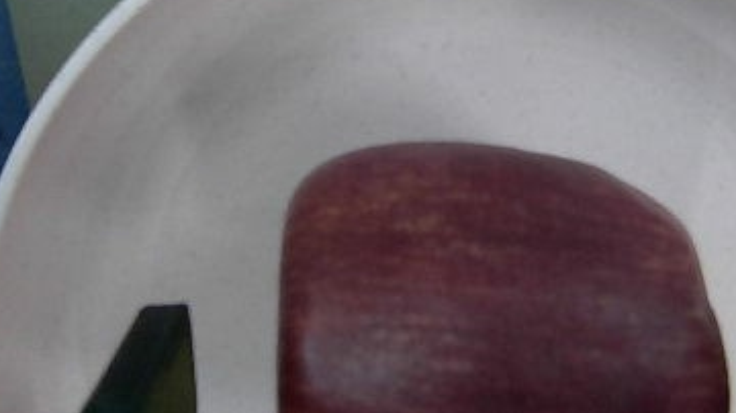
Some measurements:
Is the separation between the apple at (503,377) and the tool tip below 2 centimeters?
no
